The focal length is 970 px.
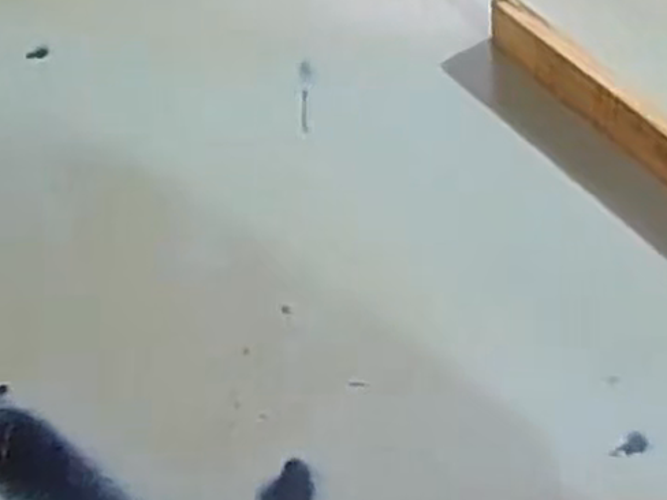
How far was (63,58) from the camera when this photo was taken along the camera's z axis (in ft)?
2.419

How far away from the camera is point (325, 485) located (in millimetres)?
588

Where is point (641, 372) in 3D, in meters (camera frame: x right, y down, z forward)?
(0.192, 0.076, 0.600)

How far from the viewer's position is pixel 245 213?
66.7 cm

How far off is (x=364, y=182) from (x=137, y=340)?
0.610 feet

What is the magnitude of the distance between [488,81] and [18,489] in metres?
0.426

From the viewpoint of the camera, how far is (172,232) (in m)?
0.660

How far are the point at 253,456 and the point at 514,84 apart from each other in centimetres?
32.6

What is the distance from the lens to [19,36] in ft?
2.504

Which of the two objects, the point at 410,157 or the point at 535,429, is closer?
the point at 535,429

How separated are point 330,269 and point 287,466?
13.1 centimetres

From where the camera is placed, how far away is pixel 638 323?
2.005 feet

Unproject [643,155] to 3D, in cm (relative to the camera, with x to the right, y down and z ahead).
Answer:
(21.4, -6.6, 65.7)

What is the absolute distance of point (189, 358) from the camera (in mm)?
628

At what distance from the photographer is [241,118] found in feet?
2.307

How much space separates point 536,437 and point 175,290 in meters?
0.250

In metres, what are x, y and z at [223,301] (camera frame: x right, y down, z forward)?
(-0.071, 0.033, 0.642)

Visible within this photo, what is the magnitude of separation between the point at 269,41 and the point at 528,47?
0.642ft

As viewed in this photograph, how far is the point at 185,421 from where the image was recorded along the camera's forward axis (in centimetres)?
61.2
